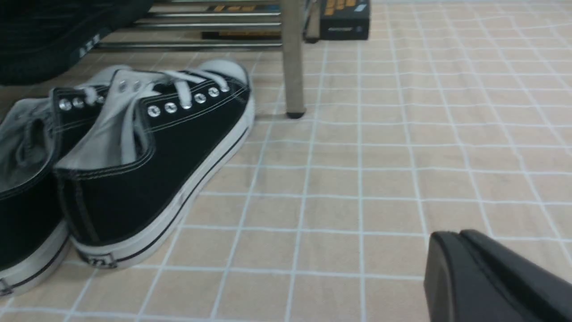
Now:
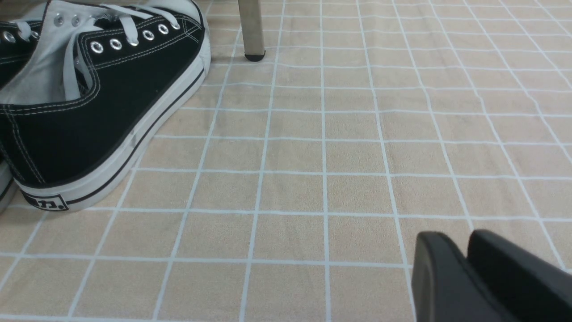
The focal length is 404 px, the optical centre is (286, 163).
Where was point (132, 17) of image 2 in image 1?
[186, 81]
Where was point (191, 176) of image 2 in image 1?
[231, 234]
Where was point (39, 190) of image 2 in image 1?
[93, 248]
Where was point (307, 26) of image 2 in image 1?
[344, 83]
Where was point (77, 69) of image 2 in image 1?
[134, 131]
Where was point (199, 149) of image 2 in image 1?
[240, 205]
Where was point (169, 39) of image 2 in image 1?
[218, 101]
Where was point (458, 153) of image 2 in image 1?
[499, 214]
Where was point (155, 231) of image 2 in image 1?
[197, 288]
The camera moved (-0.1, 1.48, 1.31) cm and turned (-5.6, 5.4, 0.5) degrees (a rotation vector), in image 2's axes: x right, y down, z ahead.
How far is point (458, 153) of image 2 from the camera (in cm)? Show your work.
Same point in image 1: (499, 214)
Lens distortion: small
With the camera's turn undone = (499, 214) rotated by (5.6, -5.4, -0.5) degrees = (451, 171)
Shift in y = 171 - 153 = 18 px
Pixels from centre = 171 - 163 = 8 px
Depth = (focal length · move down - pixels from centre · move ahead) / shift = (404 · 1.48 - 8 · 1.31) / 18 = (597.92 - 10.48) / 18 = 587.44 / 18 = 32.6 cm
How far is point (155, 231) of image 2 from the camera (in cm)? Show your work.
Same point in image 1: (197, 288)
Lens distortion: small
With the camera's turn undone = (197, 288) rotated by (5.6, -5.4, -0.5) degrees = (160, 249)
Shift in y = 249 - 231 = 18 px
Pixels from centre = 249 - 163 = 86 px
Depth = (focal length · move down - pixels from centre · move ahead) / shift = (404 · 1.48 - 86 · 1.31) / 18 = (597.92 - 112.66) / 18 = 485.26 / 18 = 27.0 cm
